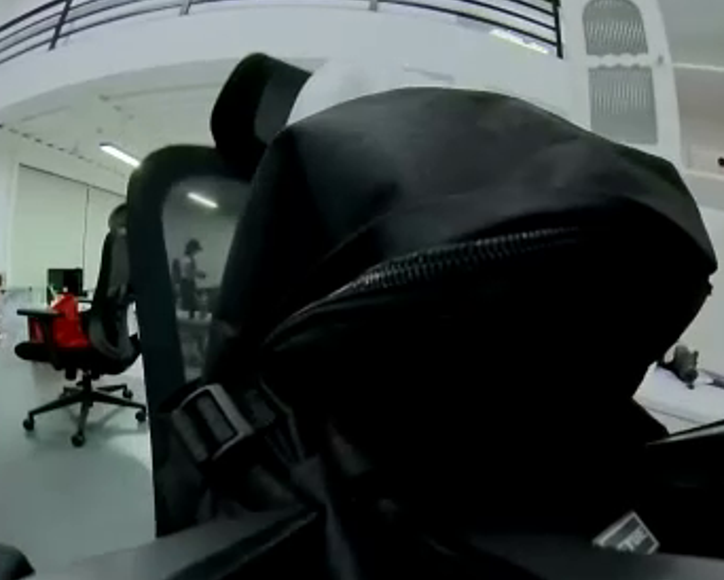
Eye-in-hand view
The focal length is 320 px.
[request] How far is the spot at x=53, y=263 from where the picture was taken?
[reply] 3.549 m
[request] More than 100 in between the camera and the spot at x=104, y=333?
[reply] no
